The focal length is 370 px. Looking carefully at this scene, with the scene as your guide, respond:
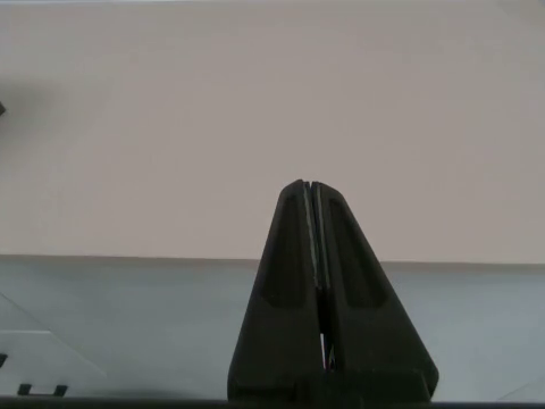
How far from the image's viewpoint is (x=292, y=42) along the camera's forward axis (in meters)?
0.630

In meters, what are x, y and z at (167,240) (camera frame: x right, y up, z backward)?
(-0.106, -0.036, -0.377)

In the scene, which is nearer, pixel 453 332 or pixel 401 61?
pixel 453 332

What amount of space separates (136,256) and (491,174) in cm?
39.0

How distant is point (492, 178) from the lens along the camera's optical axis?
40.5cm

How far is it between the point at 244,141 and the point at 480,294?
316 mm

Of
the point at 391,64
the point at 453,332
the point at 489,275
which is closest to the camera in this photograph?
the point at 489,275

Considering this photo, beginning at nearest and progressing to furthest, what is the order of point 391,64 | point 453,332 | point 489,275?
point 489,275 < point 453,332 < point 391,64

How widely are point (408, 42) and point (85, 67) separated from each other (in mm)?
525

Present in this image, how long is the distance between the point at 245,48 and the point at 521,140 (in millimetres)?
432

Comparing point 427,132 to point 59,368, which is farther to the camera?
point 59,368

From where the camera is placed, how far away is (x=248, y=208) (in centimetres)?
39.5

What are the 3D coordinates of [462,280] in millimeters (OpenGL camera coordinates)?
(187, -74, -360)

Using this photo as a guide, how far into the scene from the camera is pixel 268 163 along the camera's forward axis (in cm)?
43.9

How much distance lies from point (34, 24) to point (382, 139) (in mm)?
663

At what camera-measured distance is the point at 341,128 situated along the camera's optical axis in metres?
0.472

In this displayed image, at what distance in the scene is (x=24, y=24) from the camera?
26.94 inches

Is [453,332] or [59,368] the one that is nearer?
[453,332]

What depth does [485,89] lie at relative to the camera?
51.2cm

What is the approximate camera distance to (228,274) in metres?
0.382

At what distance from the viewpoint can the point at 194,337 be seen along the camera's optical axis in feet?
1.748

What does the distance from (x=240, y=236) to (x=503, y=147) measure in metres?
0.330

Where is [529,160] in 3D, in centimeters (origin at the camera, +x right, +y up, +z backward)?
(29.7, 5.1, -41.9)
